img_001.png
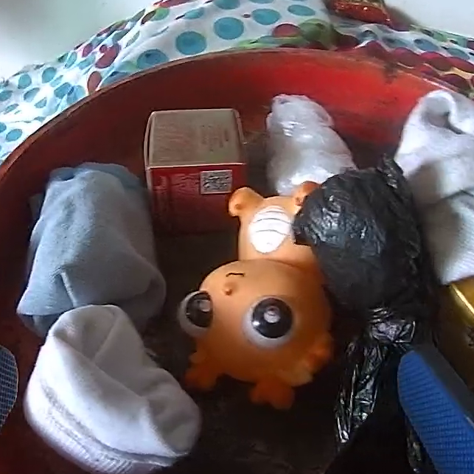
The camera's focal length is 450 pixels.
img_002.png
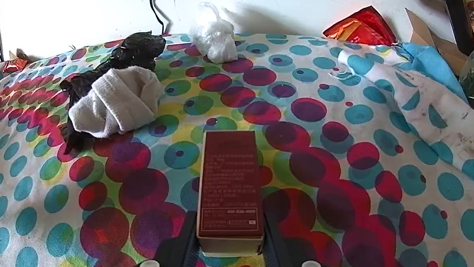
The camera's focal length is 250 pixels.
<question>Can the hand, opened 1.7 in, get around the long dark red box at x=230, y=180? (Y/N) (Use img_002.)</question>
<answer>Y.</answer>
